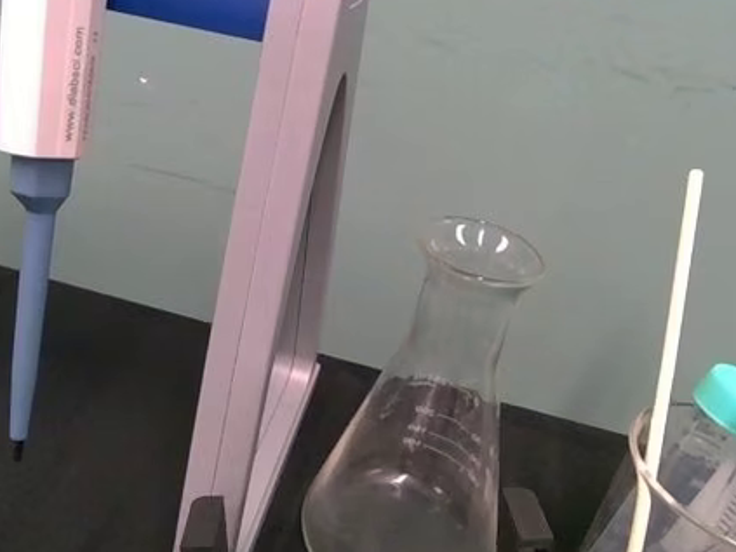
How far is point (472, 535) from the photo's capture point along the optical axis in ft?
0.84

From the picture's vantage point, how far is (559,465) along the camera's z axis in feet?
1.22

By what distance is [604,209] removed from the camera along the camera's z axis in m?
0.59

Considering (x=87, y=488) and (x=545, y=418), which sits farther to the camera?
(x=545, y=418)

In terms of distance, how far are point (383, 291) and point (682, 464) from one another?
0.43 meters

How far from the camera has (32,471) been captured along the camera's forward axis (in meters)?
0.30

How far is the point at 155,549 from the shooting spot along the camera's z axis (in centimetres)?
27.8

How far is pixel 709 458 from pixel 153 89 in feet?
1.84

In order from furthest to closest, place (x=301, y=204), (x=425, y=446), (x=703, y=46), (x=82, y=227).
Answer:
(x=82, y=227) → (x=703, y=46) → (x=425, y=446) → (x=301, y=204)

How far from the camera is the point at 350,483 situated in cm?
26.0

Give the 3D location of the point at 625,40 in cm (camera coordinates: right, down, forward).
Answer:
(19.4, -17.8, 53.1)

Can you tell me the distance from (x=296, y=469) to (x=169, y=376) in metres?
0.09

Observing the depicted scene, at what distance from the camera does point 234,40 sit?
0.60 metres

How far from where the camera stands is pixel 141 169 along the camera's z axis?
0.68 m

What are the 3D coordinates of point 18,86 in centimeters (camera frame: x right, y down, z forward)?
(-9.8, -5.3, 18.6)

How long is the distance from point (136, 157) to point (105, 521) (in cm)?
46.6

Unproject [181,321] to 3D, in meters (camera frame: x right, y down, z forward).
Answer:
(-0.115, 0.028, 0.416)

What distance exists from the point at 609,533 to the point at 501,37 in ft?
1.33

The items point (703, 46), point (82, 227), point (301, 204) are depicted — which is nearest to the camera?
point (301, 204)

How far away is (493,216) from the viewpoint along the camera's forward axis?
0.62 m

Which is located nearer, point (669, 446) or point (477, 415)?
point (477, 415)

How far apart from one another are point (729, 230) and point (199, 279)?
0.50 meters

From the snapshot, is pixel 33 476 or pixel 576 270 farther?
pixel 576 270
